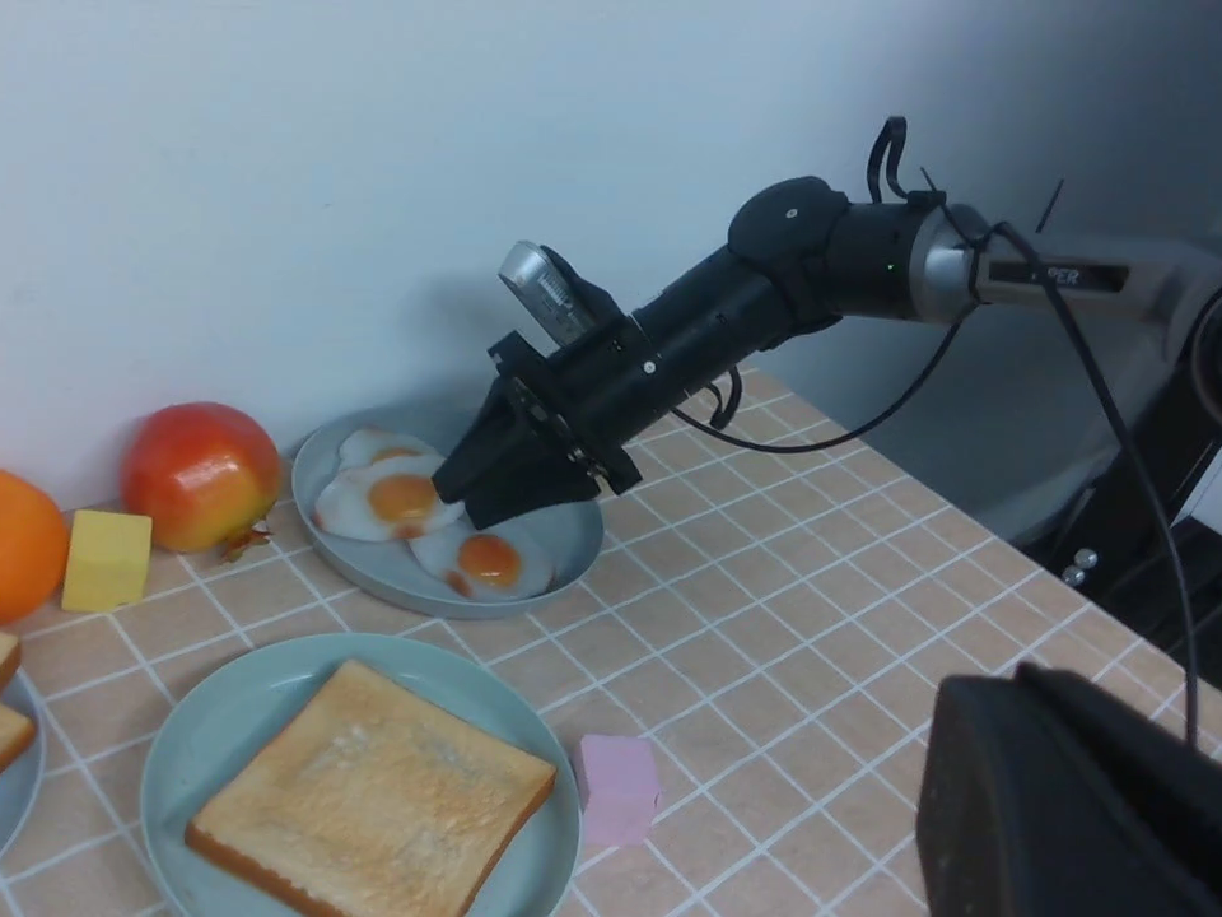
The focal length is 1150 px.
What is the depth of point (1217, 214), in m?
1.619
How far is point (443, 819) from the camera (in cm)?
49.0
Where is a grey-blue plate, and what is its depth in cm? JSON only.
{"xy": [247, 698], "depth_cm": 53.4}
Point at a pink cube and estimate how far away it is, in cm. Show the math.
Pixel: (615, 768)
Edge pixels: (618, 736), (618, 845)
Size in the image = 845 - 736 = 109 px
True size ≈ 4.8 cm
Depth = focal length * true size / size in the image = 1150 * 4.8 / 109 = 50.6 cm
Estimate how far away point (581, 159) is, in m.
0.723
